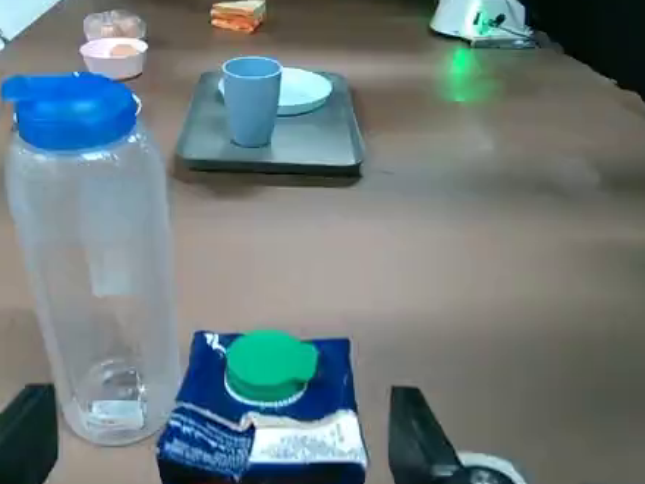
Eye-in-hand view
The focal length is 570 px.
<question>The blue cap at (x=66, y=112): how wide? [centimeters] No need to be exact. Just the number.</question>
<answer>6</answer>
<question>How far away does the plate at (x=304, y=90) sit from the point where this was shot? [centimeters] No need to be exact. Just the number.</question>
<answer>90</answer>
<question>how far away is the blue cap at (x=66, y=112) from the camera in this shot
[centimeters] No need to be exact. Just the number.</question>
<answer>28</answer>
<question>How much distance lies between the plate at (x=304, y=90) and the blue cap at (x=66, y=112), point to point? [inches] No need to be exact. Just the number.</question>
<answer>26</answer>
